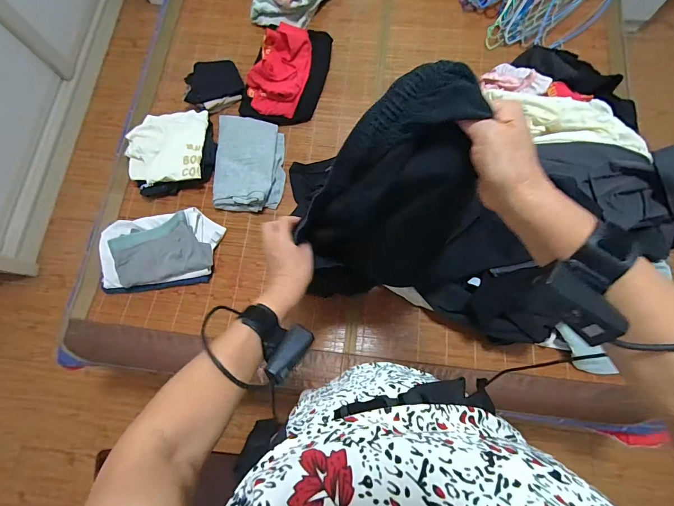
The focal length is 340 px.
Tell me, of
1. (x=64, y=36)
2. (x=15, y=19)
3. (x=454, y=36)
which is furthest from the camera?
(x=64, y=36)

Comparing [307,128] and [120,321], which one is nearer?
[120,321]

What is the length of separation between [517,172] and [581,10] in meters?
1.12

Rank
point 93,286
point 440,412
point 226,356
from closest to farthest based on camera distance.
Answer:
1. point 440,412
2. point 226,356
3. point 93,286

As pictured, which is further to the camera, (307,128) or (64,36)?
(64,36)

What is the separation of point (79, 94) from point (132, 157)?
1.08m

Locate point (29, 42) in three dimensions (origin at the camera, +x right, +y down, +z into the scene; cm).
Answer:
(-126.8, -86.7, 141.3)

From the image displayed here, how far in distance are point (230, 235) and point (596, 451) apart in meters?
1.47

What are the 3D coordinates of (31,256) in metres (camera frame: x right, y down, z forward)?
(-1.289, 0.013, 1.445)

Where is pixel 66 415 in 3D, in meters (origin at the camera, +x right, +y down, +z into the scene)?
(-0.993, 0.598, 1.255)

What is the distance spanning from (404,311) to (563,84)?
71.1cm

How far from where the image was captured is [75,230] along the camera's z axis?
4.947 ft

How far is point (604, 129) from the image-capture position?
2.363 feet

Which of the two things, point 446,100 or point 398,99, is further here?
point 398,99

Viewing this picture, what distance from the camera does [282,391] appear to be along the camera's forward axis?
33.63 inches

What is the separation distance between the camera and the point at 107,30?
171.0 centimetres

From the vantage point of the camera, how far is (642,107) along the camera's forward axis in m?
1.60

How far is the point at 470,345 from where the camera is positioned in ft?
2.79

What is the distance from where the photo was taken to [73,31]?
1.56 metres

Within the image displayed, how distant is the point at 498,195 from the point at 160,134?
95.6 centimetres

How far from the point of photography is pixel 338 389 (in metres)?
0.40

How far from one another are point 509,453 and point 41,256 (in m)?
1.85

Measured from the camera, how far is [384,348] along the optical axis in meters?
0.87
